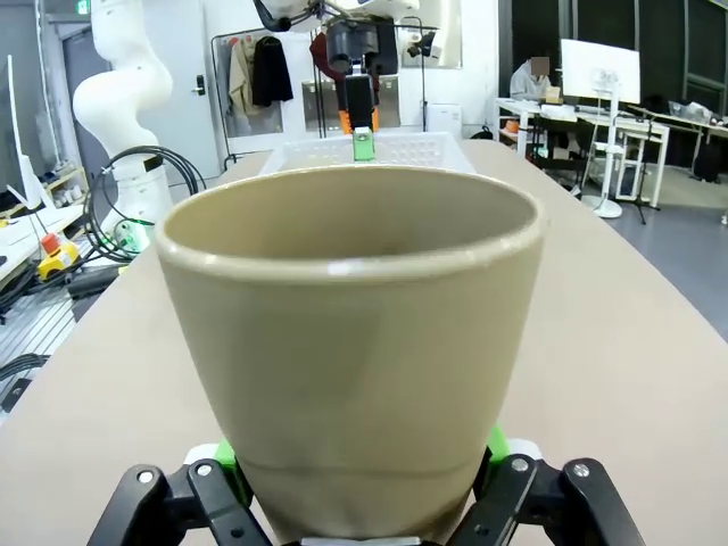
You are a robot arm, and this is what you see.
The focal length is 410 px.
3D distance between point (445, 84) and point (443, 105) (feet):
0.8
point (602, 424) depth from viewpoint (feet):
0.7
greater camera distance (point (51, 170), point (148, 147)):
point (51, 170)
